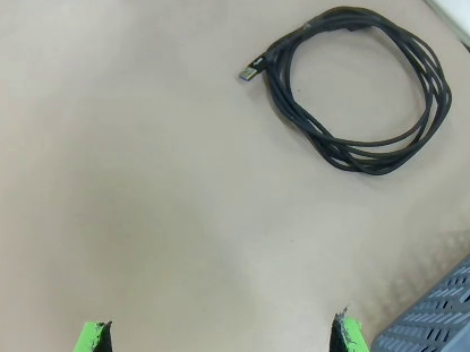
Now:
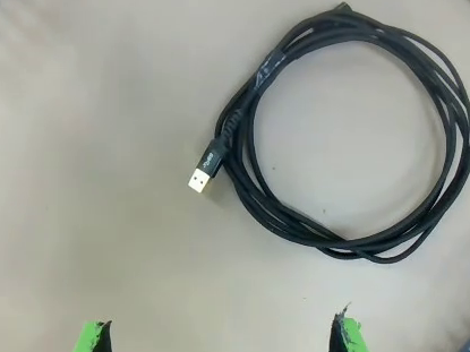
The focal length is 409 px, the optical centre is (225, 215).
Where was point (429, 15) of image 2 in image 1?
[424, 36]
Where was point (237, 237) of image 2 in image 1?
[261, 127]
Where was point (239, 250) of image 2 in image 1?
[260, 138]
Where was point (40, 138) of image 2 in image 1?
[135, 26]
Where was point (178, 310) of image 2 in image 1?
[196, 171]
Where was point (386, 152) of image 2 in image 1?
[381, 105]
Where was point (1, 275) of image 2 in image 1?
[54, 110]
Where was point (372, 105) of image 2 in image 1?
[375, 74]
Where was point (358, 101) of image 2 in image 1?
[366, 69]
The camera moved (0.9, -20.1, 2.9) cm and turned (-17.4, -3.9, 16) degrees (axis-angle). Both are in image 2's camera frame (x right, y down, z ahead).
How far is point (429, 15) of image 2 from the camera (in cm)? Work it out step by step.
Match in image 1: (424, 36)
Lens distortion: too large to triangulate
Depth by eye ≈ 25.6 cm
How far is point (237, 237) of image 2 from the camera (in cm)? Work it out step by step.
Match in image 1: (261, 127)
Lens distortion: small
With the camera's turn undone = (261, 127) rotated by (17.4, 3.9, -16) degrees = (247, -28)
Shift in y = -28 - 237 = -265 px
Pixels from centre = -28 - 215 = -243 px
Depth = (focal length × move down - pixels from centre × move ahead) / shift = (409 × (-20.1) - (-243) × 2.9) / (-265) = (-8220.9 - (-704.7)) / (-265) = -7516.2 / (-265) = 28.4 cm
